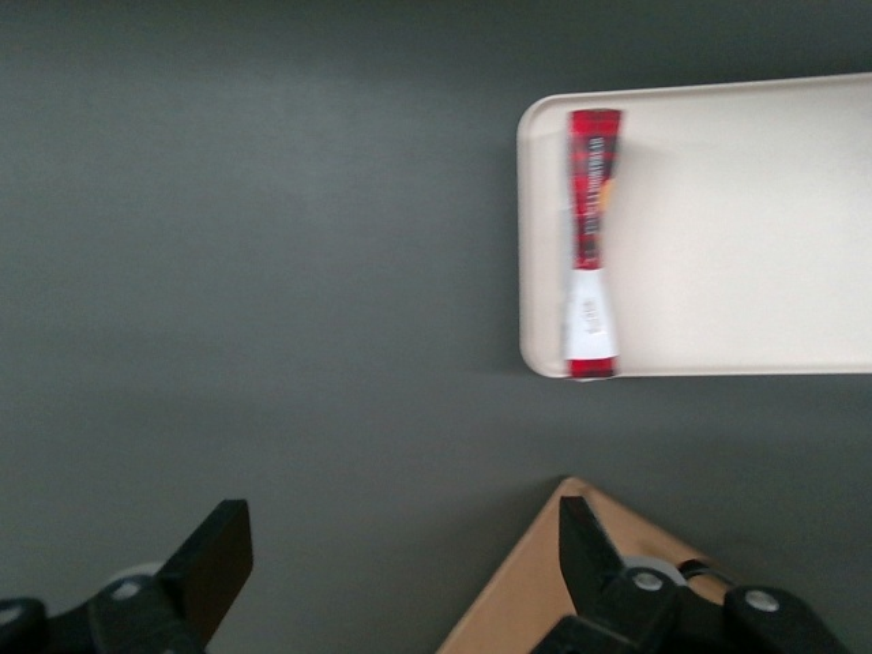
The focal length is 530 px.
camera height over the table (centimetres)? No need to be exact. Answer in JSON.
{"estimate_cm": 53}
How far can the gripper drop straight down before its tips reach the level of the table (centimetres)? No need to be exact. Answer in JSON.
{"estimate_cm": 38}
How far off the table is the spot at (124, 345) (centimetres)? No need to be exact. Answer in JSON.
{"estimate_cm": 0}
